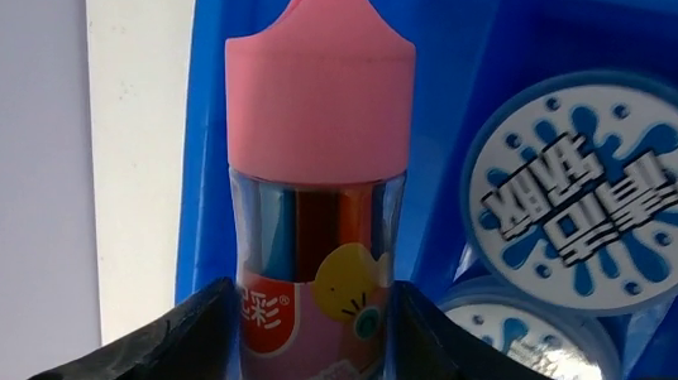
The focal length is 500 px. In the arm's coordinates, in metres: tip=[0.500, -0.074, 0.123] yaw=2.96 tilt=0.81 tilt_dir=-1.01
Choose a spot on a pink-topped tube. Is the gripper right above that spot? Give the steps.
Pink-topped tube: at (316, 347)
Where the gripper would land: (388, 250)
Error right in the image ≈ 0.020 m, ignoring height (the point only appears left of the landing spot because of the viewpoint)
Error up in the image ≈ 0.001 m
Image right, in the arm's axes = (cos(yaw), sin(yaw)) = (cos(2.96), sin(2.96)) = (-0.984, 0.181)
Image up, in the arm's axes = (-sin(yaw), cos(yaw)) = (-0.181, -0.984)
Move = error right · image right + error up · image up = 0.020 · (-0.984, 0.181) + 0.001 · (-0.181, -0.984) = (-0.020, 0.003) m
Target = tip + move = (0.500, -0.074) + (-0.020, 0.003) = (0.480, -0.071) m
Length of the move = √((-0.020)² + 0.003²) = 0.02022 m
Lined up (within 0.02 m)? 0.02022 ≥ 0.02, so no
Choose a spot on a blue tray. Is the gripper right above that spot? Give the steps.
Blue tray: at (447, 6)
Where the gripper would land: (388, 250)
Error right in the image ≈ 0.017 m
Error up in the image ≈ 0.083 m
Image right, in the arm's axes = (cos(yaw), sin(yaw)) = (cos(2.96), sin(2.96)) = (-0.984, 0.181)
Image up, in the arm's axes = (-sin(yaw), cos(yaw)) = (-0.181, -0.984)
Move = error right · image right + error up · image up = 0.017 · (-0.984, 0.181) + 0.083 · (-0.181, -0.984) = (-0.032, -0.079) m
Target = tip + move = (0.500, -0.074) + (-0.032, -0.079) = (0.468, -0.153) m
Length of the move = √((-0.032)² + (-0.079)²) = 0.085 m
Lined up (within 0.02 m)? 0.085 ≥ 0.02, so no
